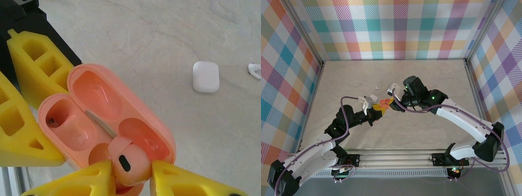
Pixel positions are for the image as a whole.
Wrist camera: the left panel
the closed white case at x=205, y=76 real width - 0.046 m
object width the salmon-pink earbud at x=130, y=160 - 0.014 m
